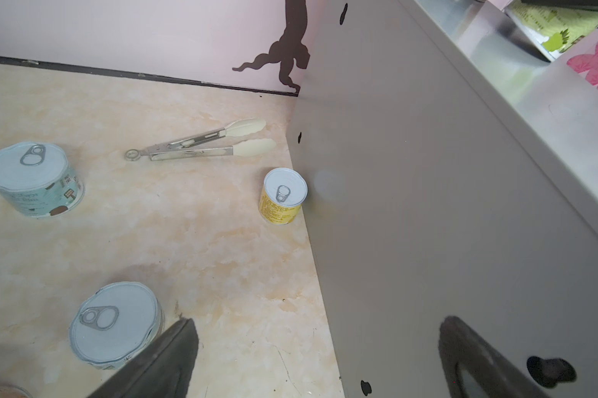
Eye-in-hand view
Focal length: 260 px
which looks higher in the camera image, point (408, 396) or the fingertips The fingertips
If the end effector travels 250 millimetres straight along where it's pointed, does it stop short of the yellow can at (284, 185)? Yep
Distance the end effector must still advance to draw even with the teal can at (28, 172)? 233 millimetres
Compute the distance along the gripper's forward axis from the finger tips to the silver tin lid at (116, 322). 119 millimetres
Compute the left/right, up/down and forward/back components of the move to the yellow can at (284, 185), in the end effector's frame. Left: 47 millimetres, down: 103 millimetres and forward: 328 millimetres
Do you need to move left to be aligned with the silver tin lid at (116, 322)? Yep
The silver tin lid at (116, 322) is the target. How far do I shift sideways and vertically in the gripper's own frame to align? Left: 203 millimetres and down: 147 millimetres
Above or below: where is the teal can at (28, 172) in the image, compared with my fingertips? Above
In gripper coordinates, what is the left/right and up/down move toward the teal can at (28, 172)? Left: 349 millimetres and down: 39 millimetres
